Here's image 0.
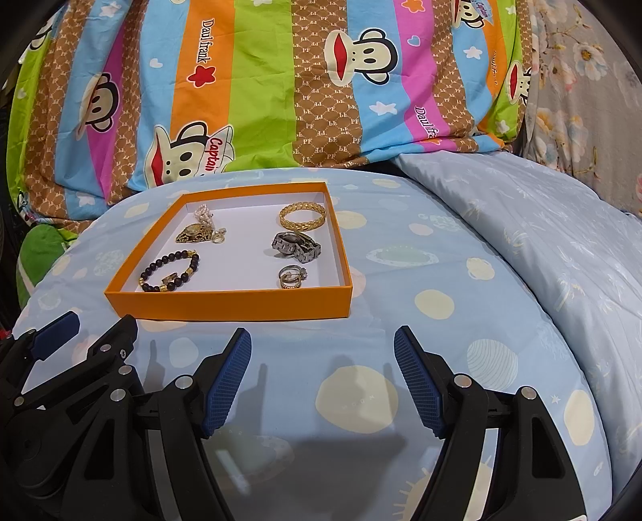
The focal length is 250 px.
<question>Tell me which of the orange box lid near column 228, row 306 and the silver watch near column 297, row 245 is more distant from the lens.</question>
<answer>the silver watch</answer>
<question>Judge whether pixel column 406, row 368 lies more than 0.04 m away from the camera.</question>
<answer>yes</answer>
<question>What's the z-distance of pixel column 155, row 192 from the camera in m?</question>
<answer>0.382 m</answer>
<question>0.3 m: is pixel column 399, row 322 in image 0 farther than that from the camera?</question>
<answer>no</answer>
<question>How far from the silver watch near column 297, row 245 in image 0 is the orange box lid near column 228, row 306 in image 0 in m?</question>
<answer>0.092 m</answer>
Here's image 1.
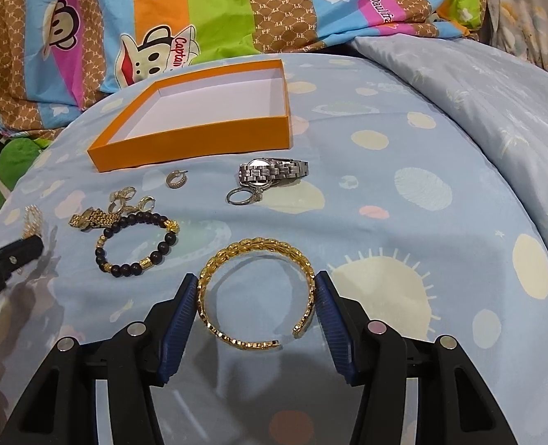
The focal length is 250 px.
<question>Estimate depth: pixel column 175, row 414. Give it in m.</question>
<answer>0.091 m</answer>
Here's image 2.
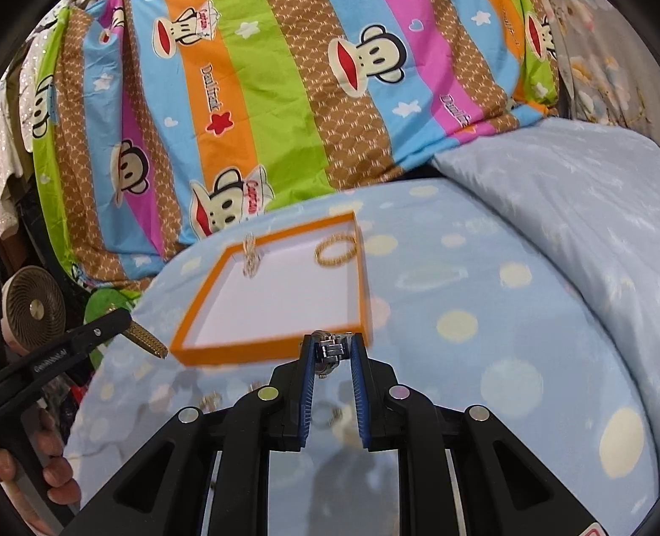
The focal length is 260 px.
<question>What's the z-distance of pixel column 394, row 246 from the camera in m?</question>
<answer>0.305 m</answer>
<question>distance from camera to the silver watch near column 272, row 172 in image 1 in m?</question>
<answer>0.177 m</answer>
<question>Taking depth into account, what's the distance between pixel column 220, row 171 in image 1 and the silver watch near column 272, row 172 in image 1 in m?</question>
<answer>0.047 m</answer>
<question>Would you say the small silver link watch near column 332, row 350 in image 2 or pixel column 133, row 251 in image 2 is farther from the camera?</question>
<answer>pixel column 133, row 251 in image 2</answer>
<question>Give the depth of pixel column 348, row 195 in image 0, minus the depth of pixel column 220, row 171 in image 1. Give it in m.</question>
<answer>0.158 m</answer>
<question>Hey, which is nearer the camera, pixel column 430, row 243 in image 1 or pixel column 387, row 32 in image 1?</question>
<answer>pixel column 430, row 243 in image 1</answer>
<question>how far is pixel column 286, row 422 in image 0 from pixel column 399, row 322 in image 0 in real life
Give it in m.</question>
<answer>0.105 m</answer>
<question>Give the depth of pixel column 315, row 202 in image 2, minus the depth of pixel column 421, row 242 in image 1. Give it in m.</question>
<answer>0.349 m</answer>
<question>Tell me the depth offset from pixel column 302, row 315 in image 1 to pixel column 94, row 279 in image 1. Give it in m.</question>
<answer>0.021 m</answer>
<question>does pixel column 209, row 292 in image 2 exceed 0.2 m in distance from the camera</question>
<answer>yes</answer>
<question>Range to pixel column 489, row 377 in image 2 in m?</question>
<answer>0.144 m</answer>
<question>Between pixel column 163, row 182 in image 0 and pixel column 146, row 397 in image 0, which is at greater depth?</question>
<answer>pixel column 163, row 182 in image 0</answer>
